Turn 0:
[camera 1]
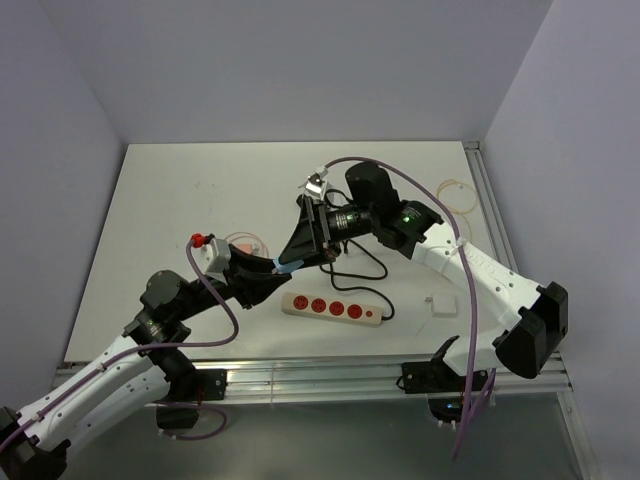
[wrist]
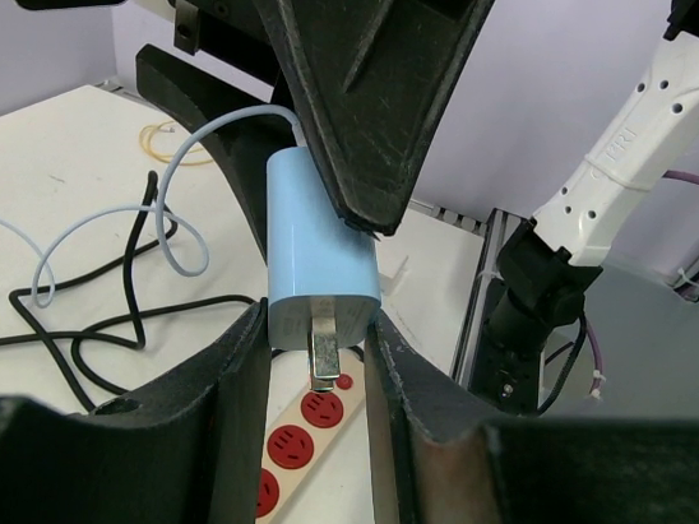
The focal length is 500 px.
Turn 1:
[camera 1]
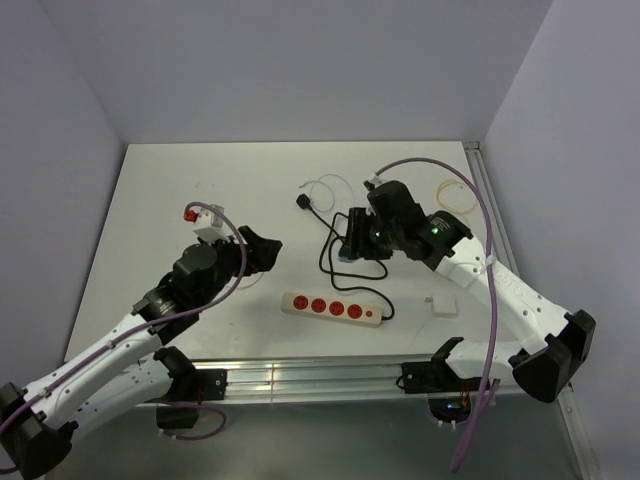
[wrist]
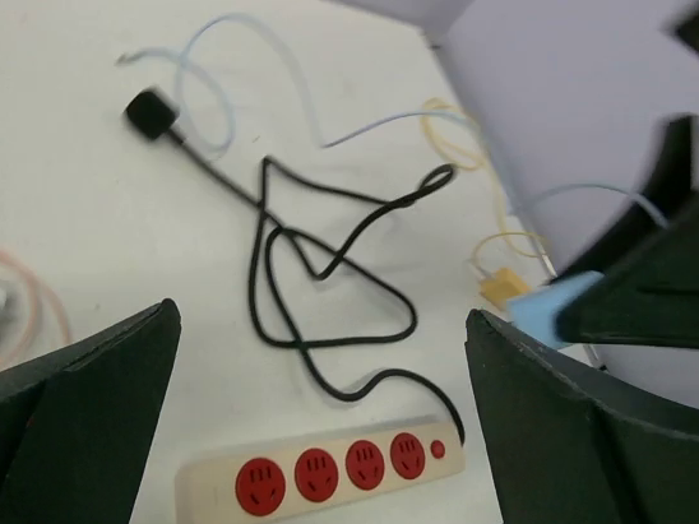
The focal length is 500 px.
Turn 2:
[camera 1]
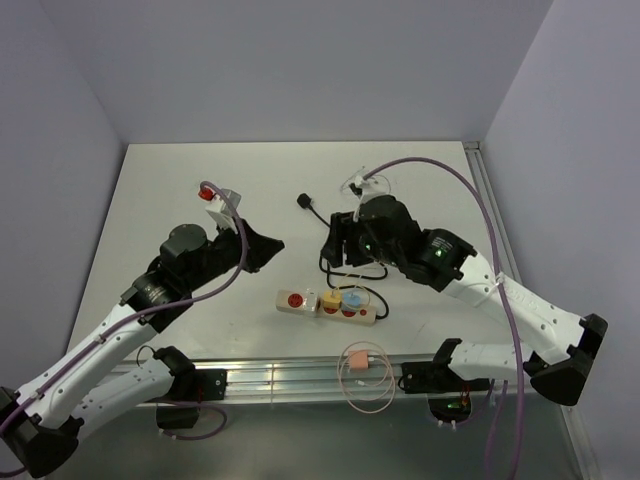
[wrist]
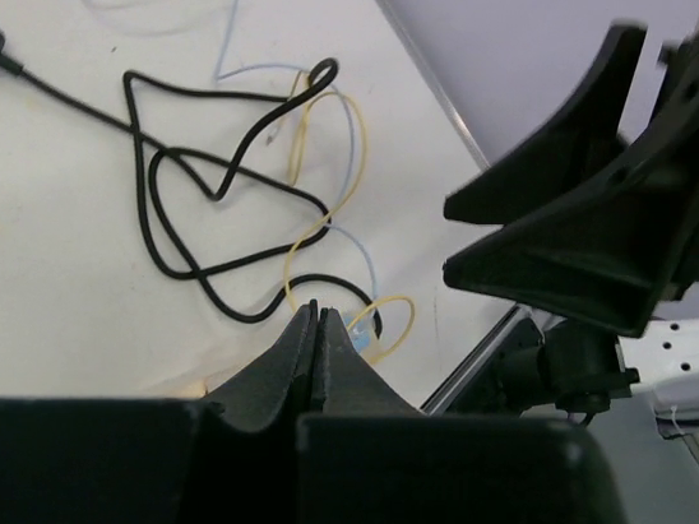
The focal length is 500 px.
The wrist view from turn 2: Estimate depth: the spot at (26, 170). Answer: 365 millimetres
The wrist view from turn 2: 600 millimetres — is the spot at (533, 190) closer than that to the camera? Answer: yes
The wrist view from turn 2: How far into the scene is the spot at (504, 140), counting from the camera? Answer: 771 millimetres
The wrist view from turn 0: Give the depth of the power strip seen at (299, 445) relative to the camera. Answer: 42 millimetres
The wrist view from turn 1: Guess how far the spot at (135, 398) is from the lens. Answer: 119 millimetres
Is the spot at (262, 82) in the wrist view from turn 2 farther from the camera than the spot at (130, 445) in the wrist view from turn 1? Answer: yes
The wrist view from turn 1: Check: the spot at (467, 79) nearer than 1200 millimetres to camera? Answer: yes
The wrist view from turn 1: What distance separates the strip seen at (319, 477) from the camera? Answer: 362 millimetres
